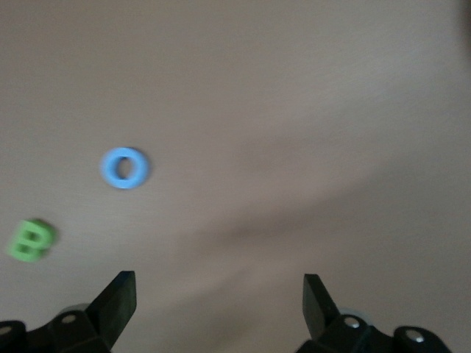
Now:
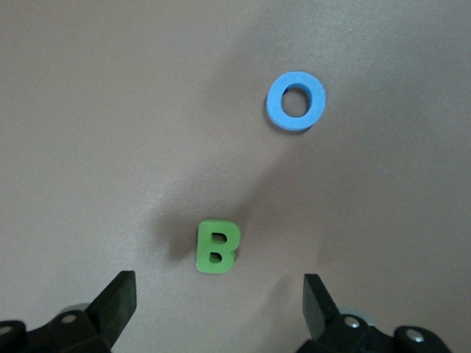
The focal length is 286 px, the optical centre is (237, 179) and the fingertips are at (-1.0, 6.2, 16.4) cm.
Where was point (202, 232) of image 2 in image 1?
[20, 227]
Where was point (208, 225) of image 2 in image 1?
[26, 224]
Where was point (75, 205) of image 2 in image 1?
out of view
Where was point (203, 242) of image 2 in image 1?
[18, 235]
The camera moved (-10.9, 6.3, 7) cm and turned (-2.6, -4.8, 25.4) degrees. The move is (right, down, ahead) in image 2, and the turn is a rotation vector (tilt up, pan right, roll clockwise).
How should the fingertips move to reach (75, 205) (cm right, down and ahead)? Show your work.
In image 1: out of view, so can't triangulate
Depth ≈ 18.0 cm
Right of the camera = (x − centre x) × depth / focal length = (75 − 237) × 18.0 / 286 = -10.2 cm
Down from the camera = (y − centre y) × depth / focal length = (205 − 179) × 18.0 / 286 = 1.6 cm
From the fingertips = (right, down, depth) − fingertips = (-10.2, 1.6, 18.0) − (-1.0, 6.2, 16.4) = (-9.2, -4.6, 1.6) cm
Between the fingers? no
